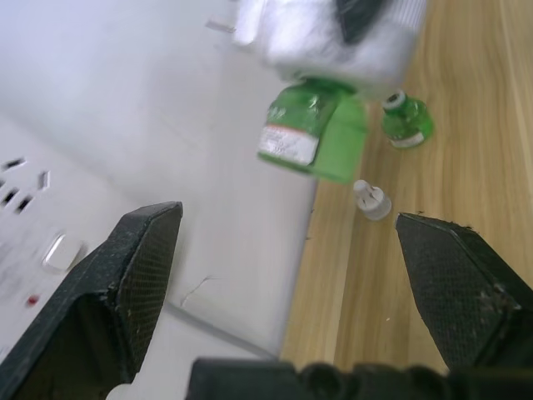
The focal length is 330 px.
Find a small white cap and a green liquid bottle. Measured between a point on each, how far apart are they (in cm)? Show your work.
Small white cap: pixel (370, 200), depth ≈ 31.8 cm
Green liquid bottle: pixel (315, 134), depth ≈ 13.9 cm
Difference in the image plane ≈ 8.4 cm
Depth difference = 31.8 - 13.9 = 17.9 cm
Distance = √(difference in the image plane² + depth difference²) = √(8.4² + 17.9²) = 19.8 cm
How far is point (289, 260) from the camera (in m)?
0.331
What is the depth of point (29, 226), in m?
0.156
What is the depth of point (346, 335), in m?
0.271
